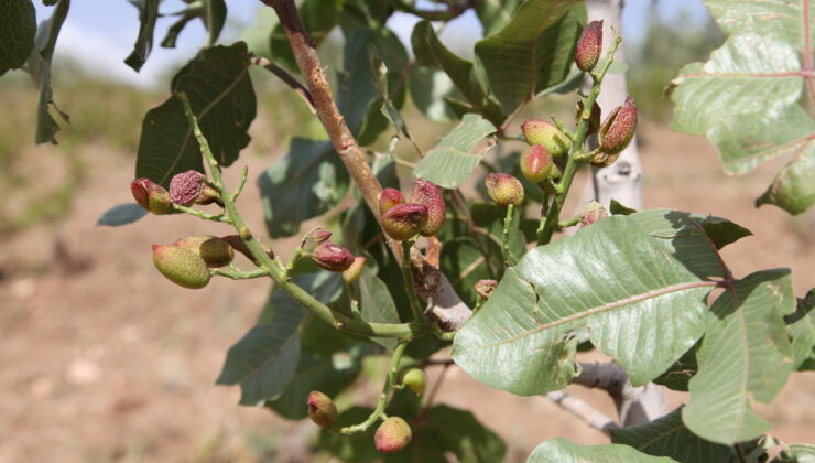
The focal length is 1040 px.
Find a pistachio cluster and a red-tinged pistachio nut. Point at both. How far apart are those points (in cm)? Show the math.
Pistachio cluster: at (412, 212), depth ≈ 34.9 cm
Red-tinged pistachio nut: at (181, 266), depth ≈ 35.3 cm
Offset across the image ≈ 8.1 cm
Depth offset = 35.3 - 34.9 = 0.4 cm
Distance = sqrt(offset across the image^2 + depth offset^2) = sqrt(8.1^2 + 0.4^2) = 8.1 cm
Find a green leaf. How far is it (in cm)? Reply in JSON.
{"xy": [583, 298], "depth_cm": 34.2}
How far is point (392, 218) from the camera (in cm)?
35.0
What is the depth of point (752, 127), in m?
0.299
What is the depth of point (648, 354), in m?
0.331
